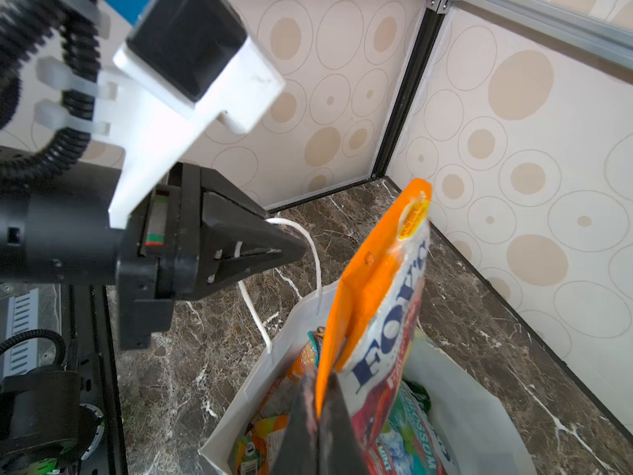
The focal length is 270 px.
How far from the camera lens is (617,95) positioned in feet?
1.230

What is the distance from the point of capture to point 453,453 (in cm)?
25.0

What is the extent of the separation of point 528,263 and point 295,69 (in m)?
0.595

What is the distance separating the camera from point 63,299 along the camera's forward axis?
18.24 inches

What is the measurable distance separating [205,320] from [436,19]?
715 millimetres

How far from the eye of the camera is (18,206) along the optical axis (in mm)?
108

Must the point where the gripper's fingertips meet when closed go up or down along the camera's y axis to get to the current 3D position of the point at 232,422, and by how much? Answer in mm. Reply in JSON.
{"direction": "down", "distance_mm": 88}

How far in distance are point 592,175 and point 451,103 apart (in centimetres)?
28.6

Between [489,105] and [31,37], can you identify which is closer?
[31,37]

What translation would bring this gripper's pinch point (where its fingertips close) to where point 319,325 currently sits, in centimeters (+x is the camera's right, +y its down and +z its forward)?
(0.3, 4.3, 20.4)

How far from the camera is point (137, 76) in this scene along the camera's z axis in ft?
0.278

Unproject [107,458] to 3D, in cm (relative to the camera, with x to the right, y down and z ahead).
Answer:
(-27.3, 27.1, 35.1)

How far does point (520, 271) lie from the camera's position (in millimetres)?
567

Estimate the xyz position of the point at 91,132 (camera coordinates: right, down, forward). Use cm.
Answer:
(-8.8, -3.8, 10.4)

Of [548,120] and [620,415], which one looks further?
[620,415]

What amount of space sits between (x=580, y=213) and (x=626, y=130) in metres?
0.131

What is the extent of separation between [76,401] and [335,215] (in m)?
0.533

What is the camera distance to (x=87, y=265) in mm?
121

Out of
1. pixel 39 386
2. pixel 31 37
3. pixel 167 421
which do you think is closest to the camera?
pixel 31 37

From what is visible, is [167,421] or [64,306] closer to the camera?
[167,421]

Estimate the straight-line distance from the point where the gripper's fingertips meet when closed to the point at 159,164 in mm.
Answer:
99

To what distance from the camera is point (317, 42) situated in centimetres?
48.0

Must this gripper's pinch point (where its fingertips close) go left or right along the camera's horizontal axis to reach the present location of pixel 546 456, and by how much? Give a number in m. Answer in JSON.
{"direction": "right", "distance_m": 0.365}

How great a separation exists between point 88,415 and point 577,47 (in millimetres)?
824

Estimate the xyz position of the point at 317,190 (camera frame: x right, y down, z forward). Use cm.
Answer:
(0.4, -12.9, 77.2)

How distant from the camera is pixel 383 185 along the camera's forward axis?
767 mm

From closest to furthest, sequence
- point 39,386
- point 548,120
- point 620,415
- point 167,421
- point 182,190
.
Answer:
point 182,190 → point 39,386 → point 167,421 → point 548,120 → point 620,415
